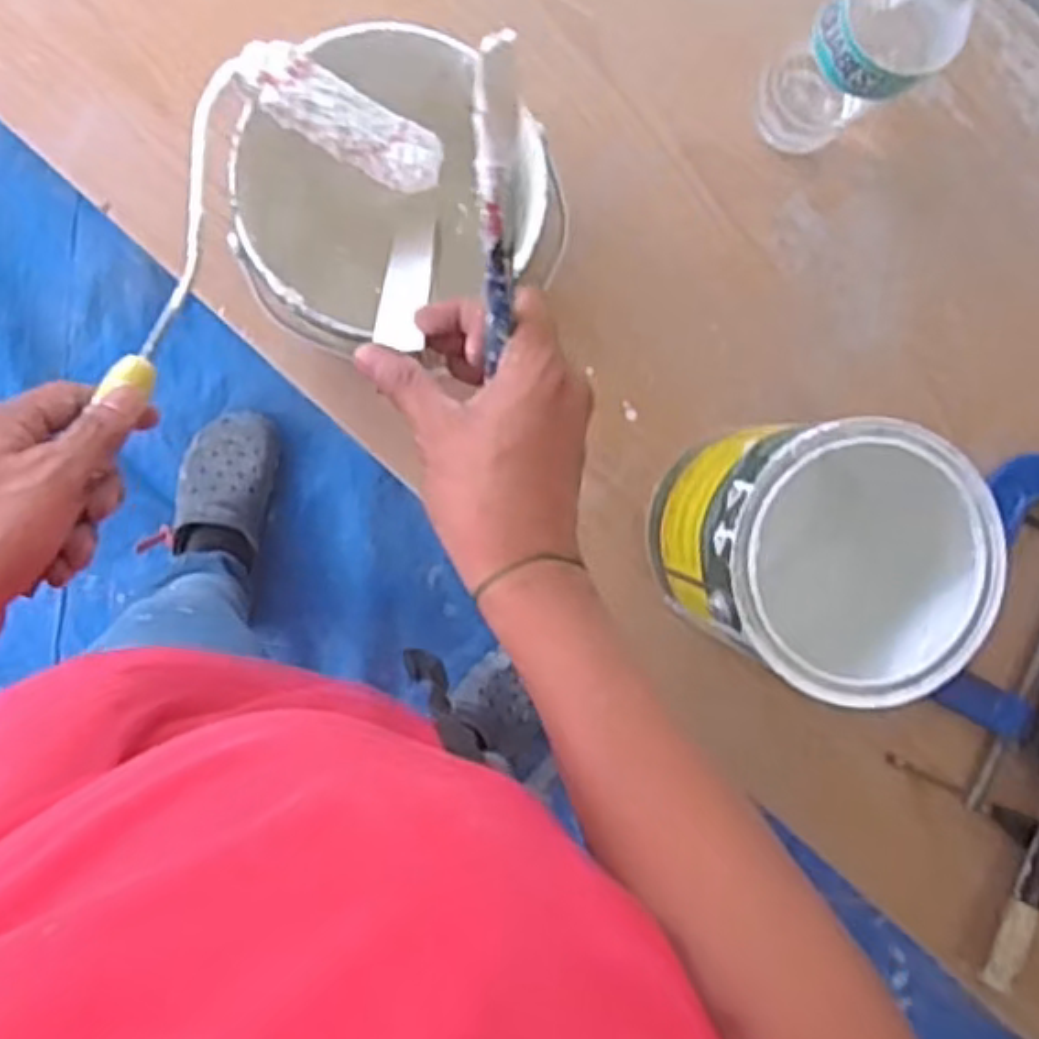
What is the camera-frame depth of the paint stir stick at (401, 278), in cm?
61.7
